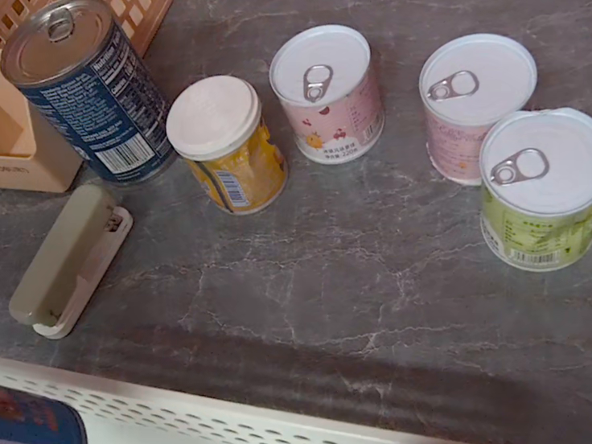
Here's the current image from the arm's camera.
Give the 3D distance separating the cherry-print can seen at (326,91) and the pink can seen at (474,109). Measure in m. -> 0.11 meters.
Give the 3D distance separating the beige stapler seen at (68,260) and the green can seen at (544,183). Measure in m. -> 0.32 meters.
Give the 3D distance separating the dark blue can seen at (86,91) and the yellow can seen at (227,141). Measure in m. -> 0.11 meters.
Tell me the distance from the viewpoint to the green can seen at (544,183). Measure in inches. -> 12 inches.
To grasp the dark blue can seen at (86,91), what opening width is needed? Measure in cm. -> 8 centimeters.
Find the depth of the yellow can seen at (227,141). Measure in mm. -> 359 millimeters.
